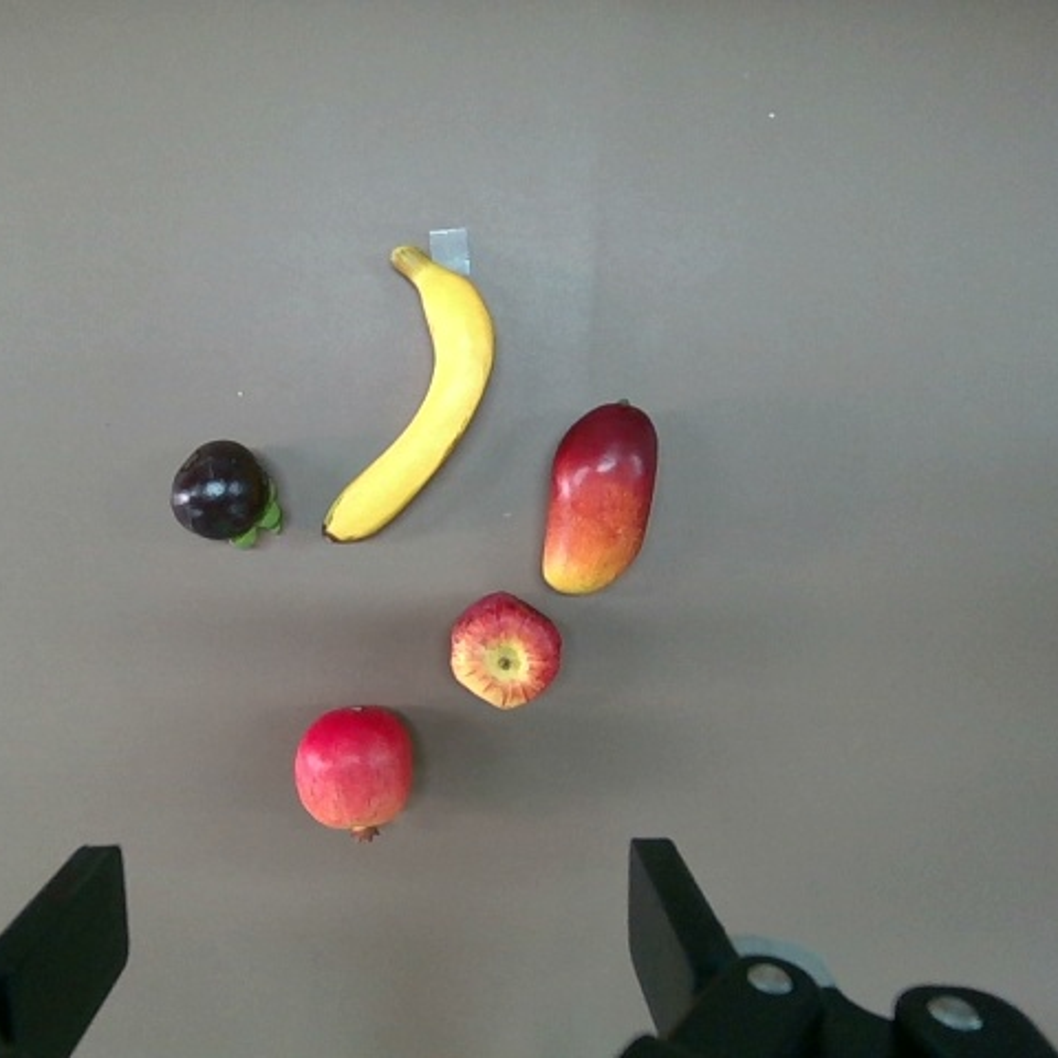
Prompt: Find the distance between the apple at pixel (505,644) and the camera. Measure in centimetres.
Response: 51.7 cm from the camera.

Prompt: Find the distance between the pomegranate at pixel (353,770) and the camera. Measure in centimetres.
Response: 52.0 cm from the camera.

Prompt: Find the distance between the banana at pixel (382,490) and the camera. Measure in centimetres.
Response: 52.8 cm from the camera.

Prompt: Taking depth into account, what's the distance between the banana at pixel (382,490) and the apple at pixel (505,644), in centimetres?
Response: Best guess: 12.1 cm.

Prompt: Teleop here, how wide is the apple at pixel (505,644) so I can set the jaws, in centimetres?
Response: That'd be about 6.7 cm.

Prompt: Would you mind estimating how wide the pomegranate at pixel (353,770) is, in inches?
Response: Around 2.8 in across.

